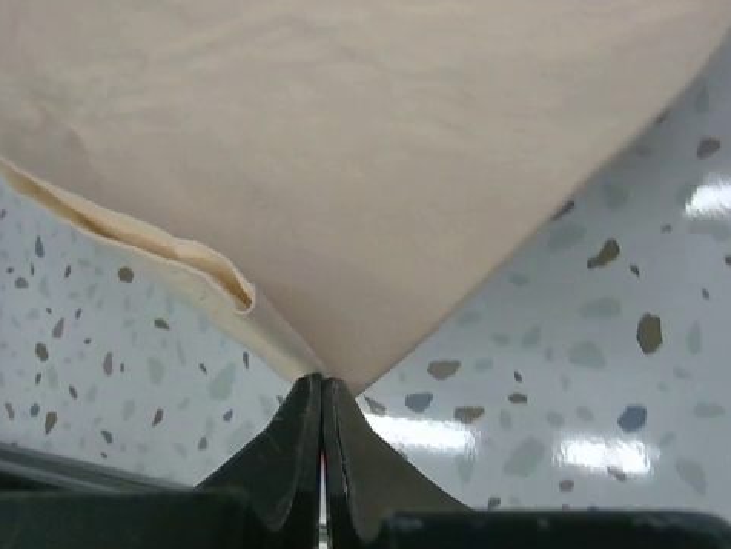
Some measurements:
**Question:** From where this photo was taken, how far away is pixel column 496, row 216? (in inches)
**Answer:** approx. 12.4 in

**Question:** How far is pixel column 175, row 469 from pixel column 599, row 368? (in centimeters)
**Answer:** approx. 32.9 cm

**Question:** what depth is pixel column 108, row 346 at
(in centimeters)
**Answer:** approx. 50.9 cm

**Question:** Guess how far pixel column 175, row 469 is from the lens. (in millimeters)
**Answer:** approx. 468 mm

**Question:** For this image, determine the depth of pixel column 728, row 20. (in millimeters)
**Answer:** approx. 307 mm

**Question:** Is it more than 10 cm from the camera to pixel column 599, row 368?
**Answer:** yes

